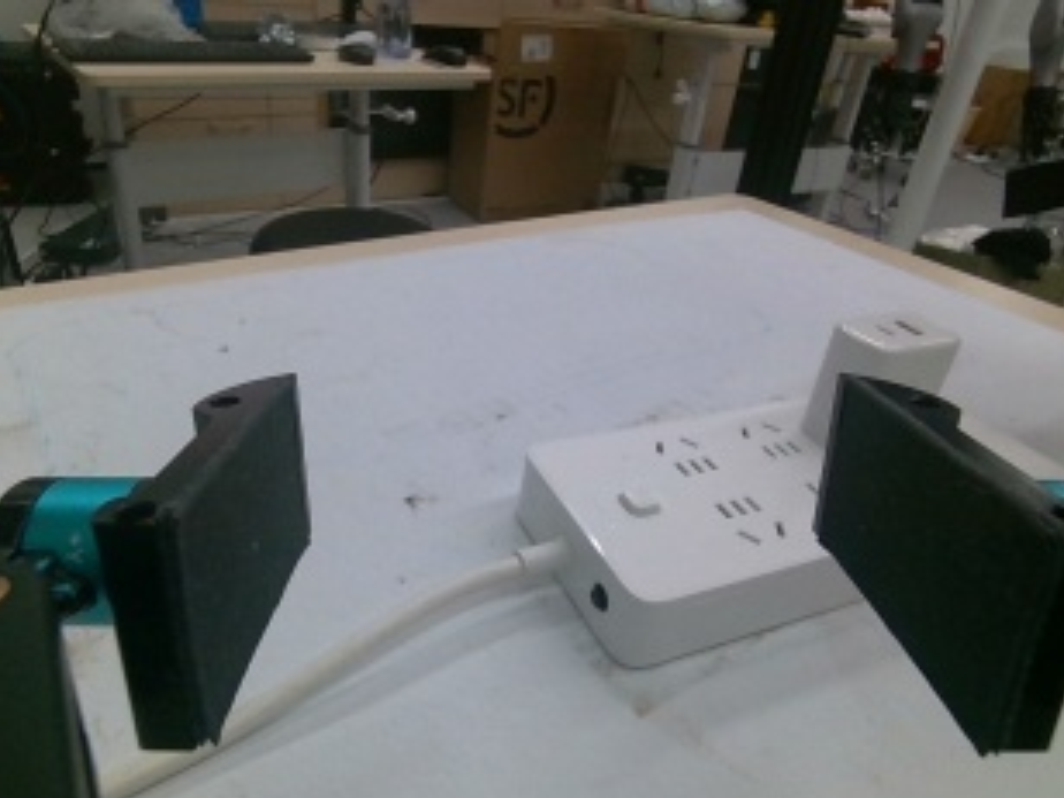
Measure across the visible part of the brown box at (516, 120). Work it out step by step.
Actual size ≈ 58.4 cm
Edge pixels: (453, 116), (608, 126)
Apparent size = √((608 - 453)² + (126 - 116)²) = 155 px
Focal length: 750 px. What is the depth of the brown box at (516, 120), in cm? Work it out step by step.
Distance = focal length · actual size / apparent size = 750 · 58.4 / 155 = 282.6 cm
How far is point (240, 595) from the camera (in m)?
0.086
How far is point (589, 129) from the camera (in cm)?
276.9
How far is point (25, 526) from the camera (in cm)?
7.8
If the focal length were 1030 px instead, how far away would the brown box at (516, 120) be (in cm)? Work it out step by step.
Distance = focal length · actual size / apparent size = 1030 · 58.4 / 155 = 388.1 cm
